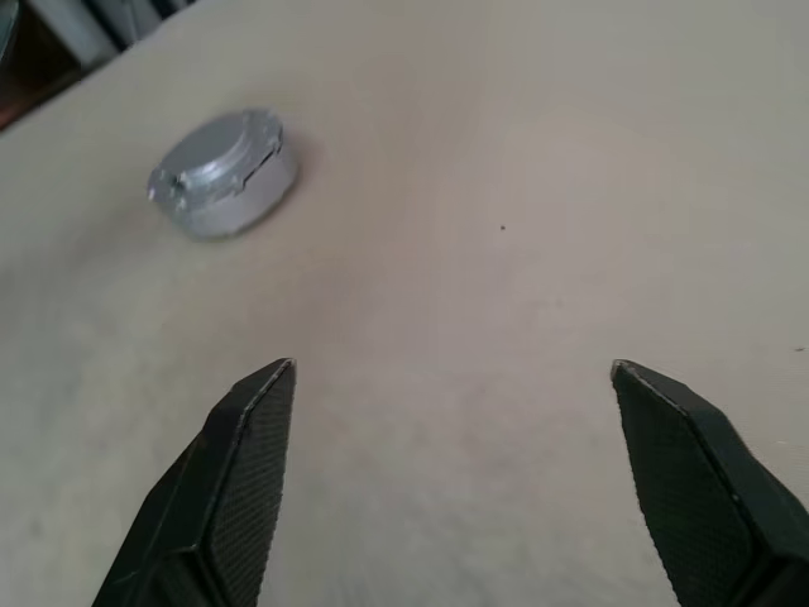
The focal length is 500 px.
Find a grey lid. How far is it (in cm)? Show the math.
Location: (209, 167)
Endpoints: (169, 207), (265, 111)
Span in pixels = √((265 − 169)² + (207 − 111)²) = 136 px
Real span ≈ 8.1 cm
Depth = focal length × real span / span in pixels = 500 × 8.1 / 136 = 29.8 cm
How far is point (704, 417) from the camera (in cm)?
7.7
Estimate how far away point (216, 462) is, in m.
0.071
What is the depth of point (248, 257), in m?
0.279
